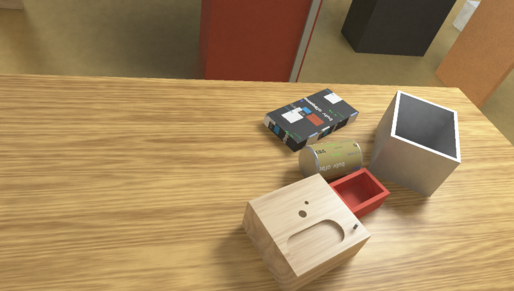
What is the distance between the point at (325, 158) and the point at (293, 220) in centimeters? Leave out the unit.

16

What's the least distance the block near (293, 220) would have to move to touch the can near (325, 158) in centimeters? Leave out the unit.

2

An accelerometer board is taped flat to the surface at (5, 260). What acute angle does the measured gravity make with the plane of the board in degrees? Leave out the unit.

90

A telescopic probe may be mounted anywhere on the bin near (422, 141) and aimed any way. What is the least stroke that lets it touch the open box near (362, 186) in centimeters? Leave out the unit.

5

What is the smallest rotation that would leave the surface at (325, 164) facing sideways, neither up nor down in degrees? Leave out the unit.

44

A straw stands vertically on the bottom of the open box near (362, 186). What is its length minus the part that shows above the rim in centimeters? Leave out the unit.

4

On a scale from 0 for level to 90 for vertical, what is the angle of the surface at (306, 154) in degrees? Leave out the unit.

90

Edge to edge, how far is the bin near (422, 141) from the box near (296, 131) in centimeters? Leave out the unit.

6

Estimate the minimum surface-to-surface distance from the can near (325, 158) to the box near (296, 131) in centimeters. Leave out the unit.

3

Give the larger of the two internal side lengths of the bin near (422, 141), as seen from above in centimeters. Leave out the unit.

16

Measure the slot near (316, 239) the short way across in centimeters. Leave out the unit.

4

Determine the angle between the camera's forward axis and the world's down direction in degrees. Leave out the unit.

45

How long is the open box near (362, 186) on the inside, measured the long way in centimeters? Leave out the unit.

9

